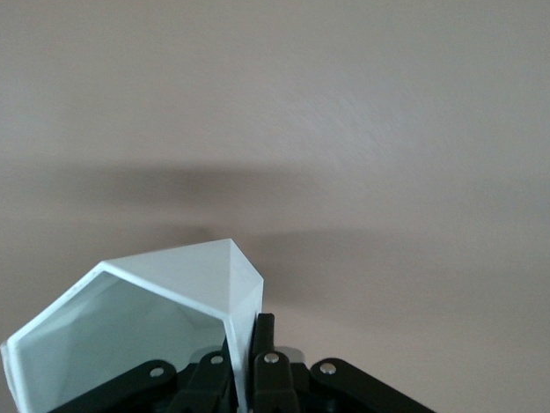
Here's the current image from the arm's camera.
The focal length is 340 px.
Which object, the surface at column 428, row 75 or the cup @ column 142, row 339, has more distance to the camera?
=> The surface at column 428, row 75 is further away.
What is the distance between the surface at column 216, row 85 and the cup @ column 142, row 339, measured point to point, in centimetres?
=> About 16.9 cm, straight-line.
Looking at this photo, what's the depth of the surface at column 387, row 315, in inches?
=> 10.5 in.
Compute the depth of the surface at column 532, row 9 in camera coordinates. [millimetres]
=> Somewhere near 230 mm.
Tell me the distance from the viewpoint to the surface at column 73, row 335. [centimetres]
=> Maybe 14.6 cm.
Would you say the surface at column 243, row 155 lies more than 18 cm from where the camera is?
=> Yes.
